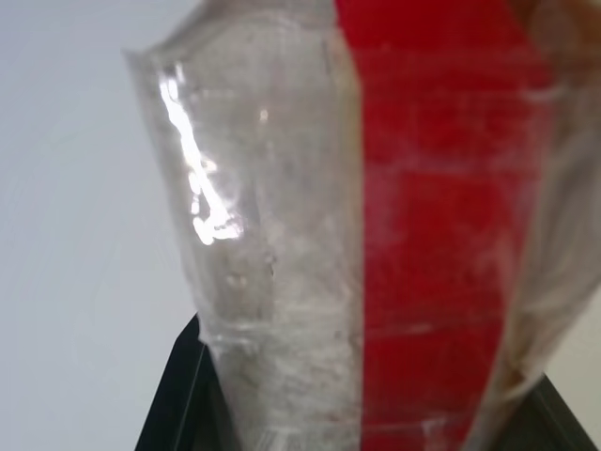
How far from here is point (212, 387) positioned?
0.07 metres

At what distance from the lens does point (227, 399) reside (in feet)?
0.23

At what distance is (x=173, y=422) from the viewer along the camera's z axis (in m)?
0.06

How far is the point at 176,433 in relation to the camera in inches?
2.28

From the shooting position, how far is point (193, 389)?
0.06 metres

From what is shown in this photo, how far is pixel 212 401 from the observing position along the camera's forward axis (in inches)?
2.58
